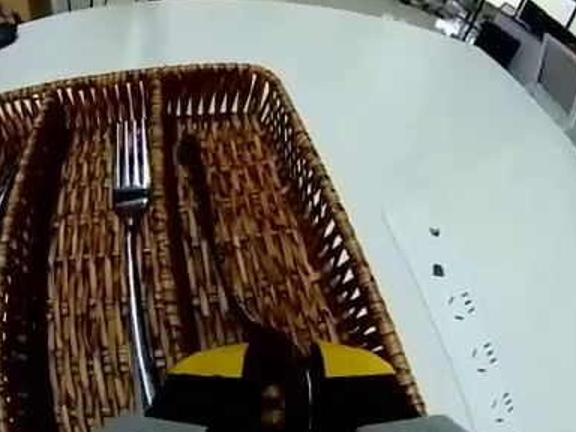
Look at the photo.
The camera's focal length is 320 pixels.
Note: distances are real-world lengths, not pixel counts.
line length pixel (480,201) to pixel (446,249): 8.5 cm
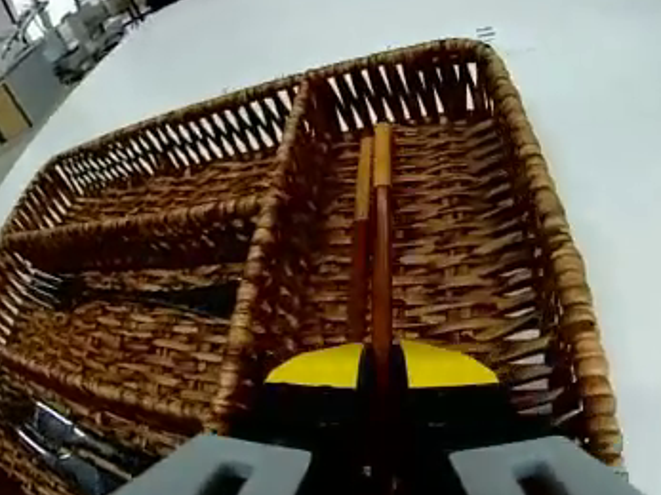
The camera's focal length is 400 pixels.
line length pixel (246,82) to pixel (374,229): 23.0 cm
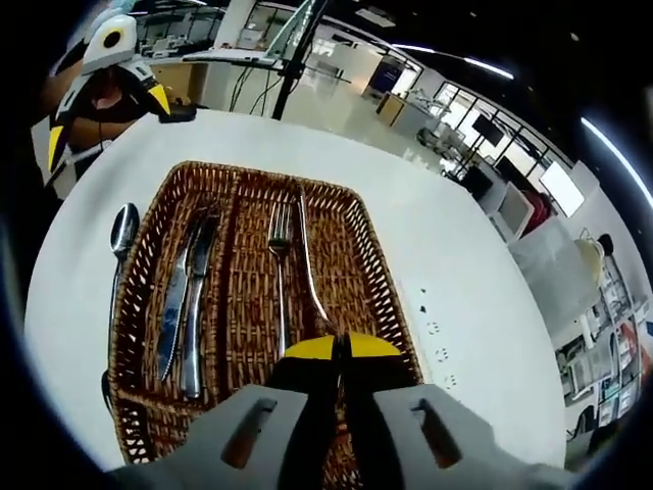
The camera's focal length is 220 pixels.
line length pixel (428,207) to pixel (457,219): 12.2 cm
